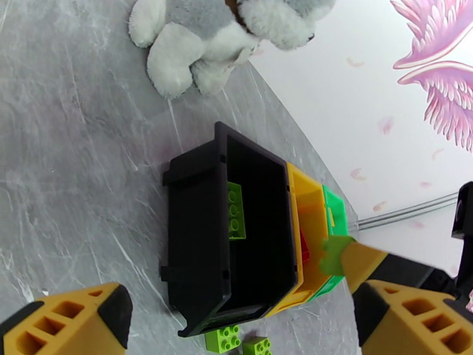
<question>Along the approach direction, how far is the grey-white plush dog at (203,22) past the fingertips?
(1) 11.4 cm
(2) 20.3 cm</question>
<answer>2</answer>
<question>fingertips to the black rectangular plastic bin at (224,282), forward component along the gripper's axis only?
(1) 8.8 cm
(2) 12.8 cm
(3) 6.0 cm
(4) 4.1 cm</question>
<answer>3</answer>
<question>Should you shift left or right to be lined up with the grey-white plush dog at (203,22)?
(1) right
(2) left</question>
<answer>2</answer>
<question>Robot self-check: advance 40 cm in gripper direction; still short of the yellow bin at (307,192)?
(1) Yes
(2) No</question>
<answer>2</answer>
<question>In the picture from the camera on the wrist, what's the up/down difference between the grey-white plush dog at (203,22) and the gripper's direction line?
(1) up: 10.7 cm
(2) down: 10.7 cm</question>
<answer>1</answer>
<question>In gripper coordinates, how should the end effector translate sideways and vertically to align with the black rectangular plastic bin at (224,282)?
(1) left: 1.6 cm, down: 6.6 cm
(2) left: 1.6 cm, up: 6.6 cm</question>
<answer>1</answer>
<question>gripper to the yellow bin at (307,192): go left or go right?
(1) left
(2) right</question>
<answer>2</answer>
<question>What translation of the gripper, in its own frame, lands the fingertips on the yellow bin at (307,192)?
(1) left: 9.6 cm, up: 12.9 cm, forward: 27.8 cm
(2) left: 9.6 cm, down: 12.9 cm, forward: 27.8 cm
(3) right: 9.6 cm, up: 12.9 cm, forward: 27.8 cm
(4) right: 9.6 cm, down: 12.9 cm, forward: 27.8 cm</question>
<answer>4</answer>
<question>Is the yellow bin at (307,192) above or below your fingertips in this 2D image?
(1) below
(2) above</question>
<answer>2</answer>
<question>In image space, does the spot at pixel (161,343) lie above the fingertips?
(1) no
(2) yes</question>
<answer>1</answer>
